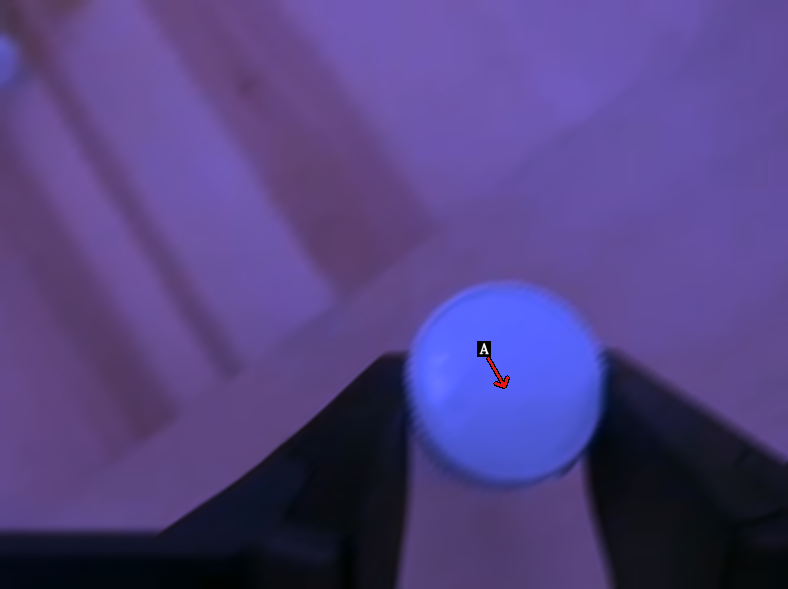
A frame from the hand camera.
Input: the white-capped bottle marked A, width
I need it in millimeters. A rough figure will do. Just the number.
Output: 25
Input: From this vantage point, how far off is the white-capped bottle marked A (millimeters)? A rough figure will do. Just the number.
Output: 93
